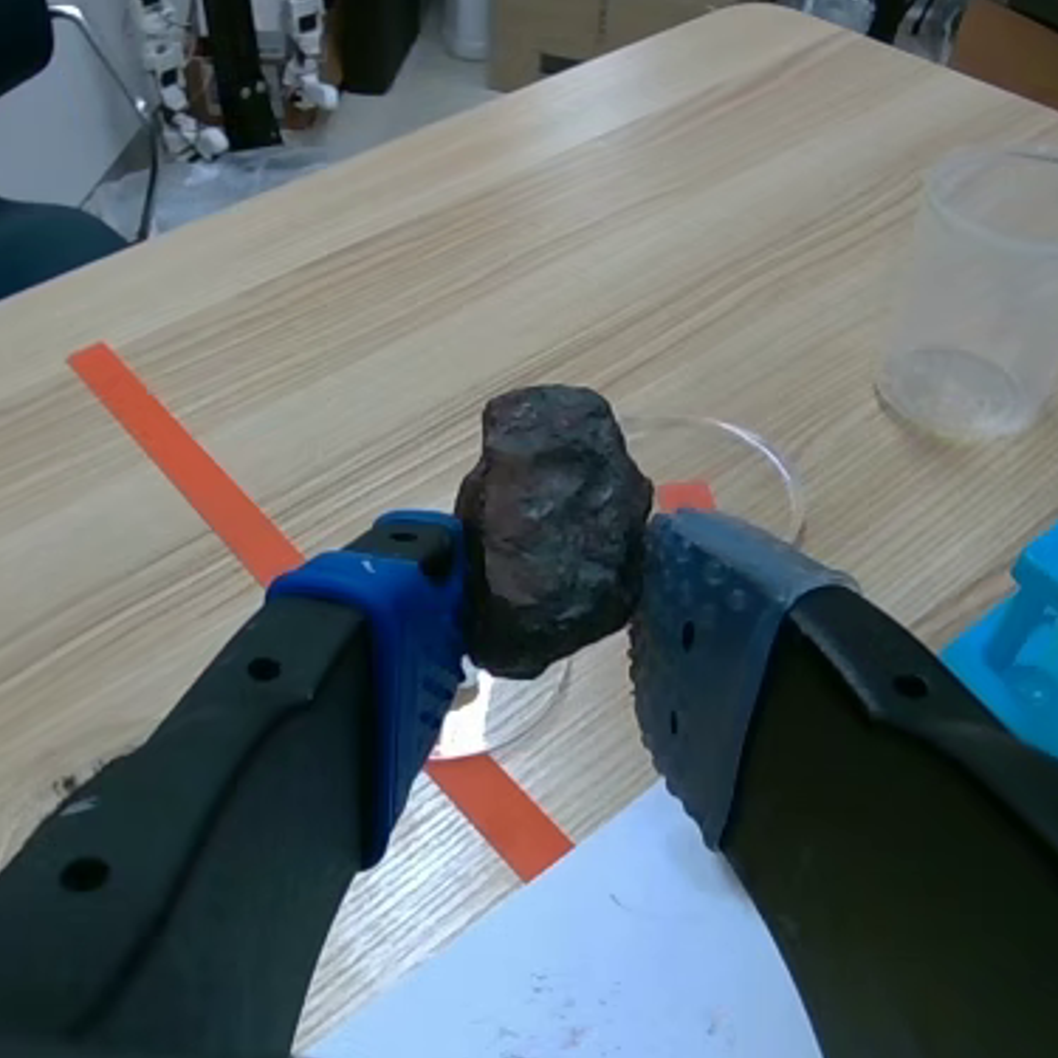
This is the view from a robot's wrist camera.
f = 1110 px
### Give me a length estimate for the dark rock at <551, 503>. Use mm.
35 mm

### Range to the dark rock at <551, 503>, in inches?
5.5 in

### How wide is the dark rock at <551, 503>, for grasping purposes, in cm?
2.3 cm

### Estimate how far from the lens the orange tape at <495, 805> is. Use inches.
13.7 in

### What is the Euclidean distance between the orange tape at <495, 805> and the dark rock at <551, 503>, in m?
0.225 m

